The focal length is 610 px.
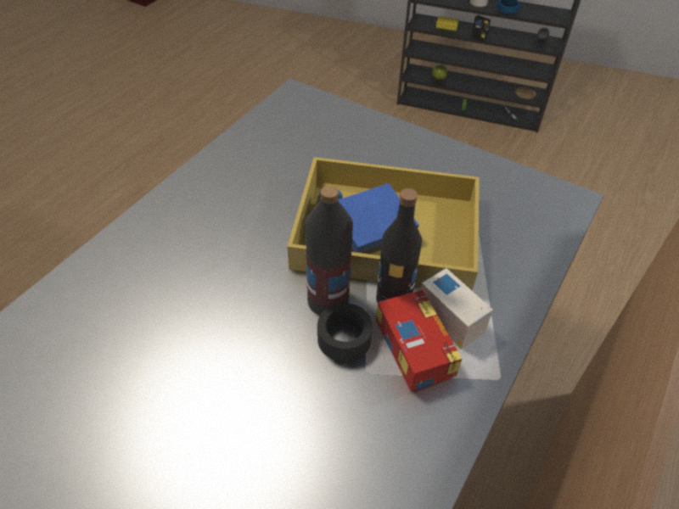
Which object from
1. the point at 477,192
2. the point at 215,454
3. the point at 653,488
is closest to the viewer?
the point at 653,488

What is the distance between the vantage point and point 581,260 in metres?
2.52

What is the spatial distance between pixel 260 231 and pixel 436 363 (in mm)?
537

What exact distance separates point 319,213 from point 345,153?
0.58 meters

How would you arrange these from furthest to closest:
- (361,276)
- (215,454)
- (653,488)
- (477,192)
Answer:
1. (477,192)
2. (361,276)
3. (215,454)
4. (653,488)

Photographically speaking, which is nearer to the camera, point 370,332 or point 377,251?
point 370,332

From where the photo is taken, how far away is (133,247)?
4.522ft

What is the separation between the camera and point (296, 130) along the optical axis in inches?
66.13

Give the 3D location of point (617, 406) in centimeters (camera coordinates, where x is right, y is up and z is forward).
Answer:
(49.8, -27.3, 109.2)

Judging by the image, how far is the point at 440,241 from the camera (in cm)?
140.6

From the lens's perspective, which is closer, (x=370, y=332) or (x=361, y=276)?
(x=370, y=332)

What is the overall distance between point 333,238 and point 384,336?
255 mm

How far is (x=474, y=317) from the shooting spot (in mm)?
1169

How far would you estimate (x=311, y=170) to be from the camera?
4.763 feet

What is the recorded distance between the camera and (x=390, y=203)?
1383 millimetres

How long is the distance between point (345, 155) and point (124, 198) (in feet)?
4.83

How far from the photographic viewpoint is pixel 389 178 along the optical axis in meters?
1.49

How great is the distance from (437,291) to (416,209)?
0.32 metres

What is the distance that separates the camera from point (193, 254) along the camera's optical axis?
136.7 centimetres

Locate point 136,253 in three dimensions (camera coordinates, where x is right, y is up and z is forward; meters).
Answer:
(-0.456, 0.003, 1.367)

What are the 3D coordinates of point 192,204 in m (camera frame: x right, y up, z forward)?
(-0.357, 0.122, 1.476)

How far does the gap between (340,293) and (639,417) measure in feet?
1.86

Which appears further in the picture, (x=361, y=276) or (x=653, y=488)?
(x=361, y=276)
